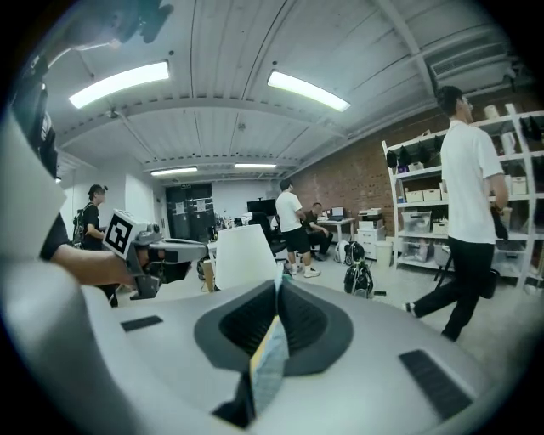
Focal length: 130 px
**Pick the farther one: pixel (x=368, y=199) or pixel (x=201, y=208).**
Pixel (x=201, y=208)

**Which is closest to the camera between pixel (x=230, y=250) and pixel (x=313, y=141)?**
Pixel (x=230, y=250)

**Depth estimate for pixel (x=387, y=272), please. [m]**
1.57 m

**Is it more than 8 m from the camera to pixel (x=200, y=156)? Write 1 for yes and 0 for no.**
0

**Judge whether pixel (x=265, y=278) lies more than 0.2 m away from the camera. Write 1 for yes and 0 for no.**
1

